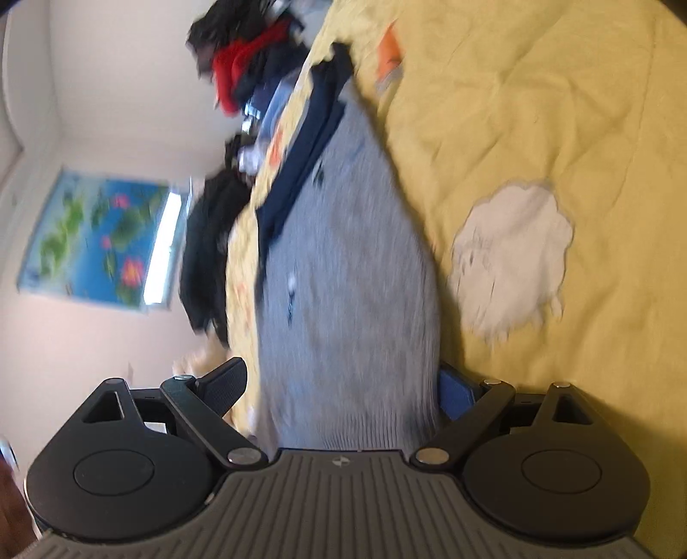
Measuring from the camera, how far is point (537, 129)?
0.114 m

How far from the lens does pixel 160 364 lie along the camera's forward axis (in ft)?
6.739

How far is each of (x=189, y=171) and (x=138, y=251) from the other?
3.202 feet

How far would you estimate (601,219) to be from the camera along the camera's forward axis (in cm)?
8.8

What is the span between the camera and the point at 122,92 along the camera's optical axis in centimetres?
196.3

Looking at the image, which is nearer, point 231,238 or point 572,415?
point 572,415

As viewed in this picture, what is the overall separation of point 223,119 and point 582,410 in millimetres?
3116

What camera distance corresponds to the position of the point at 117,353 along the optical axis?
1928 mm

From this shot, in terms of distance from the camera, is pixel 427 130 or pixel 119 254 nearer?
pixel 427 130

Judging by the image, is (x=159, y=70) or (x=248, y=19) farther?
(x=159, y=70)

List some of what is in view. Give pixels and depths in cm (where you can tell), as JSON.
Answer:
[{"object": "navy sock", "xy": [309, 142]}, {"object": "quilt", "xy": [537, 108], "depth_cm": 11.3}]

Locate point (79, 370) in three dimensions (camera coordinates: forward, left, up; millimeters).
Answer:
(1739, 1946, -615)

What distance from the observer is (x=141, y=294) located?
2158 millimetres

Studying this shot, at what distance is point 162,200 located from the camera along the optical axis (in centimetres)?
249.4

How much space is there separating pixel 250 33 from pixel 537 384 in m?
2.061

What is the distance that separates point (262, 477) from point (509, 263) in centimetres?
12.9

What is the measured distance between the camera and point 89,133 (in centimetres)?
227.5

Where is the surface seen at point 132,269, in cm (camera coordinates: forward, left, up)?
(218.2, 166.5, 14.3)
